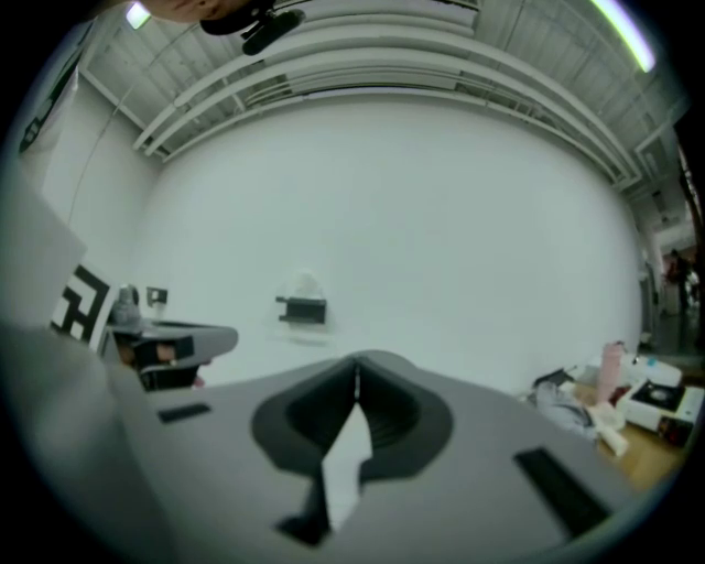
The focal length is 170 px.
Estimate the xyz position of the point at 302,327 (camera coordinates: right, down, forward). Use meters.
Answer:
(-0.215, 0.206, 0.628)

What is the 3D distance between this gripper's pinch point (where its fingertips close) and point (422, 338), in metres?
0.570

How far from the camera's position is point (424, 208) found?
0.664m

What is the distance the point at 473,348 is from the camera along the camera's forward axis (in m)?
0.552

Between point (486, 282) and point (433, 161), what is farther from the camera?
point (433, 161)

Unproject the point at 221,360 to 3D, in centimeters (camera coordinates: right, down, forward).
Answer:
(-66.4, 41.9, 63.4)

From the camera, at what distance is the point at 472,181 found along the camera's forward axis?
66.9 centimetres

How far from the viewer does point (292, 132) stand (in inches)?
33.02

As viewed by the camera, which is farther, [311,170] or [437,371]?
[311,170]

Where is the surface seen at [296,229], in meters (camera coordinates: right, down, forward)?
(-0.265, -0.209, 0.701)

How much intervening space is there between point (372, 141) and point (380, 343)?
100.5cm

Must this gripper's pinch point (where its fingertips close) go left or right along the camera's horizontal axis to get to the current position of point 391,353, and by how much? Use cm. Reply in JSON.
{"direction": "right", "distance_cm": 13.9}

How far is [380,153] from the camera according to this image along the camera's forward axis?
737 millimetres

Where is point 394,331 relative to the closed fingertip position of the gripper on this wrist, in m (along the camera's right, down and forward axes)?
(0.153, 0.153, 0.488)

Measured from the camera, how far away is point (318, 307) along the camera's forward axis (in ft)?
2.055

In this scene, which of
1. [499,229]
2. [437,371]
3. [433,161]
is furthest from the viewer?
[433,161]

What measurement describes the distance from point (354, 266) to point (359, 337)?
0.911ft

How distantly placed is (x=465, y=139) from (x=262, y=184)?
48.30 inches

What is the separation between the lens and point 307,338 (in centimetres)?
61.9

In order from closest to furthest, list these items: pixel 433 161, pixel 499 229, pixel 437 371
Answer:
pixel 437 371 → pixel 499 229 → pixel 433 161

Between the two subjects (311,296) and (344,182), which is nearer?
(311,296)

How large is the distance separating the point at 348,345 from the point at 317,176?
0.791 metres

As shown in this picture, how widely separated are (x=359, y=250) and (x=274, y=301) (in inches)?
16.37

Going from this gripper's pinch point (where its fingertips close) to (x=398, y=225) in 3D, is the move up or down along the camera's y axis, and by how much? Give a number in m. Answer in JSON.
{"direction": "up", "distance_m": 0.266}

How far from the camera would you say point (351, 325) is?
61.3cm

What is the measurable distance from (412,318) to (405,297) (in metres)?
0.083

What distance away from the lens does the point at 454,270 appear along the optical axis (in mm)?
610
